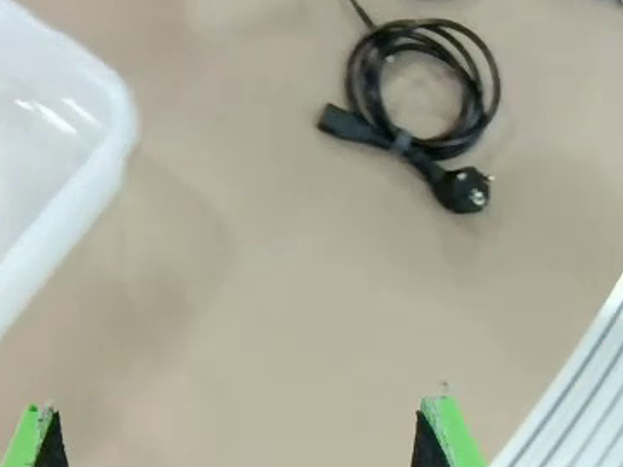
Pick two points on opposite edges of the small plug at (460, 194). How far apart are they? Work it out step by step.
Physical size ≈ 3.5 cm
Edge pixels: (460, 168), (460, 213)
Size in the image = 213 − 168 = 45 px
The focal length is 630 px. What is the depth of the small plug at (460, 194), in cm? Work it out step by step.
Depth = focal length × physical size ÷ size in the image = 630 × 3.5 ÷ 45 = 49.0 cm
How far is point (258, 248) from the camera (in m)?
0.482
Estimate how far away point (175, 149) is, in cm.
50.2
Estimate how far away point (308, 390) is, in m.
0.456
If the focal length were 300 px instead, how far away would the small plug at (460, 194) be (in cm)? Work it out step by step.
Depth = focal length × physical size ÷ size in the image = 300 × 3.5 ÷ 45 = 23.3 cm
